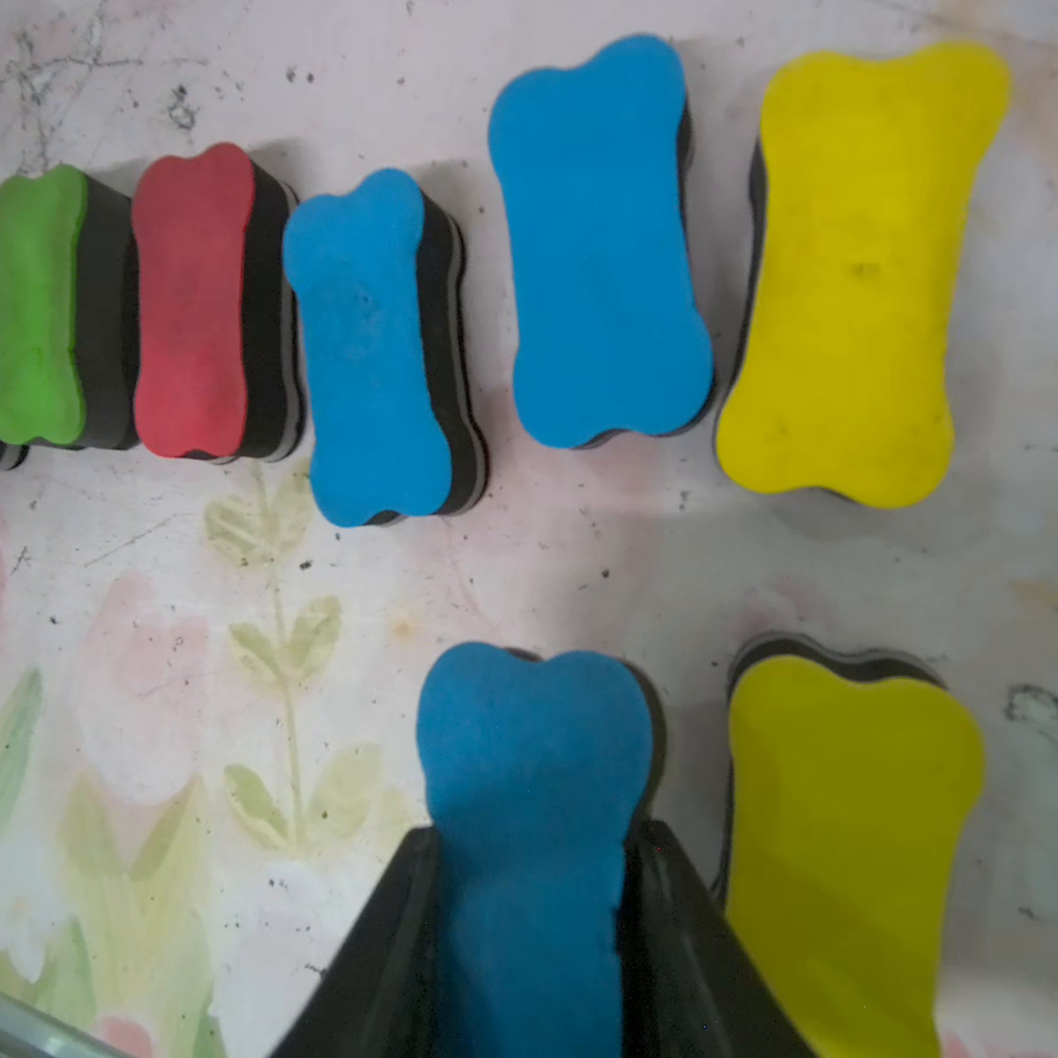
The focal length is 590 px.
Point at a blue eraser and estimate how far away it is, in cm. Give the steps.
Pixel: (587, 126)
Endpoints: (582, 65), (618, 430)
Size in the image = √((618 − 582)² + (430 − 65)²) = 367 px
Physical size ≈ 6.7 cm
Distance = focal length × physical size ÷ size in the image = 590 × 6.7 ÷ 367 = 10.8 cm
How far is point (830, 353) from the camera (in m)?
0.100
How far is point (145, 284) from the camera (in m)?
0.152
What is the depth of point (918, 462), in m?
0.097
